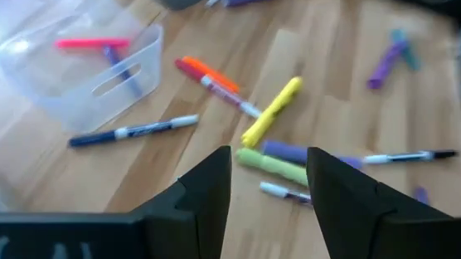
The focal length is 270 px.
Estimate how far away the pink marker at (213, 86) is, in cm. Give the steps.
Actual size: about 13.4 cm
Edge pixels: (175, 61), (259, 116)
Size in pixels = sqrt((259 - 175)^2 + (116 - 61)^2) = 100 px
Distance from the camera = focal length * actual size / size in pixels = 270 * 13.4 / 100 = 36.2 cm
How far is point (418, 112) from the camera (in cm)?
39.4
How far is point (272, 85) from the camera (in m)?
0.373
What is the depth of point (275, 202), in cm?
29.0
